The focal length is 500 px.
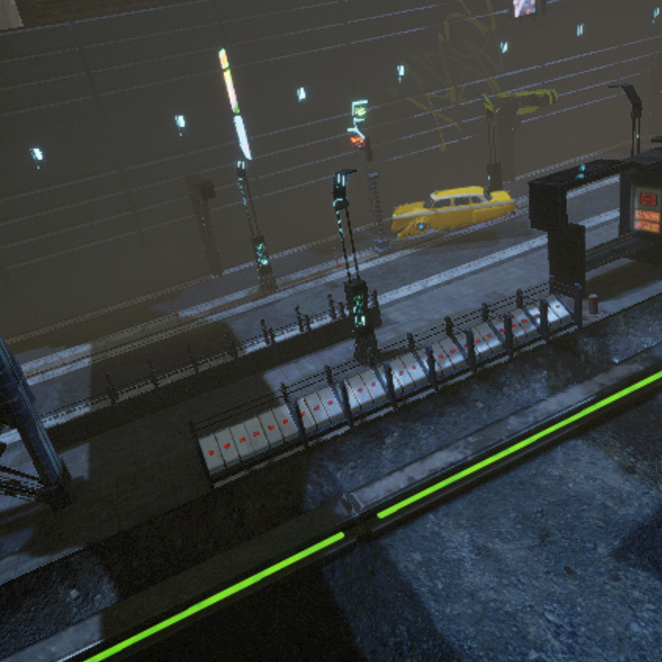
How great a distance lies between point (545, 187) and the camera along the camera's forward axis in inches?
565

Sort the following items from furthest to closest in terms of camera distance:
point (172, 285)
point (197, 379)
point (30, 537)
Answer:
point (172, 285) → point (197, 379) → point (30, 537)

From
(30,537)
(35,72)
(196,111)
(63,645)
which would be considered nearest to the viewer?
(63,645)

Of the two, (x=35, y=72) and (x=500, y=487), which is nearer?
(x=500, y=487)

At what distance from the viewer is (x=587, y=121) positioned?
102 ft

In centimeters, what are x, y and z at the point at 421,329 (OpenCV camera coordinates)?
(278, -14, 1600)

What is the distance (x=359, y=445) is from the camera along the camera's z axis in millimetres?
12411

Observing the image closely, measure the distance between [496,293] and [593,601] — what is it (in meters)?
9.93

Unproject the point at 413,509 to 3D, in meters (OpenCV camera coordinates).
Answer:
(1.69, 3.68, 11.22)

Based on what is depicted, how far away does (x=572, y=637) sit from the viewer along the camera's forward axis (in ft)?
29.0

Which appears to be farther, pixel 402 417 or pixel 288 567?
pixel 402 417

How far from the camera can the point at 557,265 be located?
52.7ft

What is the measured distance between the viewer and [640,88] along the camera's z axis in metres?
31.9

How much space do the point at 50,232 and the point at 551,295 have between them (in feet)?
65.0

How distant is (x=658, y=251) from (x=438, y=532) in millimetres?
12237

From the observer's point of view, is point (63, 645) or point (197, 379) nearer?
point (63, 645)

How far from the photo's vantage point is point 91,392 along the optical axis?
16.1 metres

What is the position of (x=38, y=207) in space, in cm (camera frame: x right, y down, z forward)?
(-1252, -531, 2004)

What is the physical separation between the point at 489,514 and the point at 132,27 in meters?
21.5

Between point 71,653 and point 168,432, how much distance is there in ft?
17.4

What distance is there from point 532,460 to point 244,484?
6.54m

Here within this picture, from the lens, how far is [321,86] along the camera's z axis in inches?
923

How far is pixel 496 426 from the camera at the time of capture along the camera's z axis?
1221 cm
